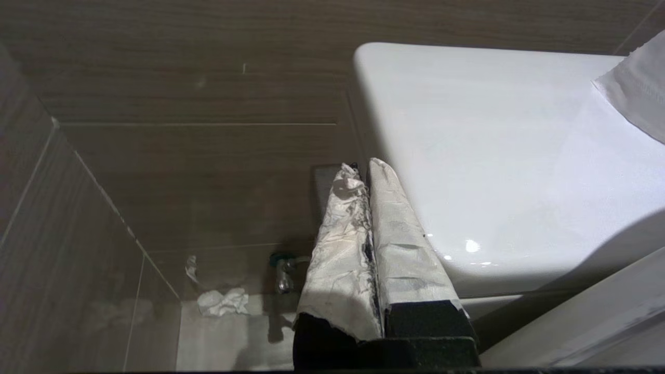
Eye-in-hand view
Between pixel (266, 291) and pixel (623, 26), the one lying at greater depth is pixel (266, 291).
The camera is separated from pixel (584, 16) by 36.9 cm.
Pixel (538, 269) has a depth from the camera of 14.6 cm.
In this image, the depth of pixel (618, 206) is roughly 17.4 cm.
The actual distance between pixel (266, 291) and pixel (618, 206) is close to 81.1 cm.
Compared with pixel (648, 102), pixel (193, 346) is farther from the lens by 57.1 cm.
